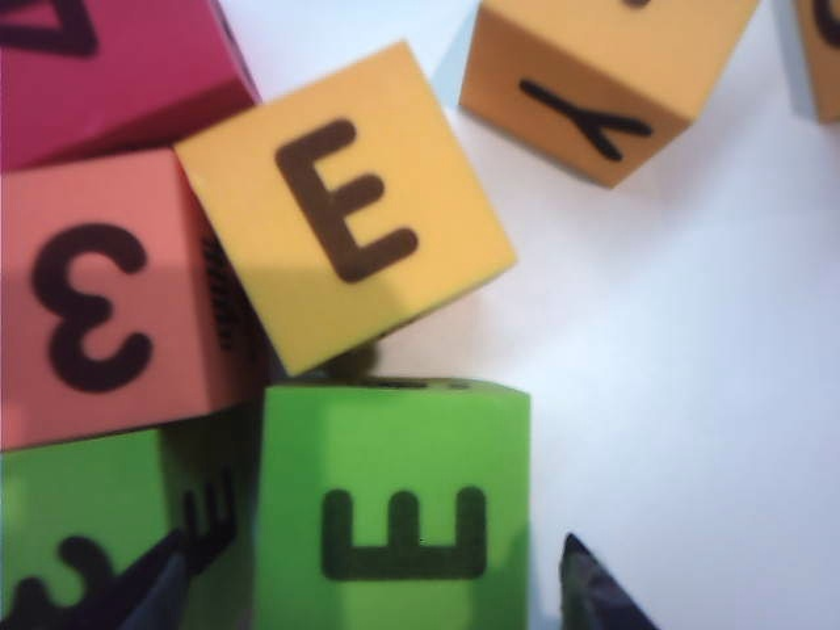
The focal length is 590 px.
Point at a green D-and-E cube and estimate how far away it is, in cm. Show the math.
Location: (391, 517)
Edges: (260, 504), (526, 504)
Apparent span = 526 - 260 = 266 px
Actual span ≈ 5.0 cm
Depth = focal length * actual span / apparent span = 590 * 5.0 / 266 = 11.1 cm
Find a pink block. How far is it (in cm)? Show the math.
Location: (129, 331)
Edges: (93, 161), (137, 426)
Apparent span = sqrt((137 - 93)^2 + (426 - 161)^2) = 269 px
Actual span ≈ 5.0 cm
Depth = focal length * actual span / apparent span = 590 * 5.0 / 269 = 11.0 cm
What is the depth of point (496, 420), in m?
0.11
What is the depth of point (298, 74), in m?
0.17
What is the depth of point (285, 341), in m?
0.11
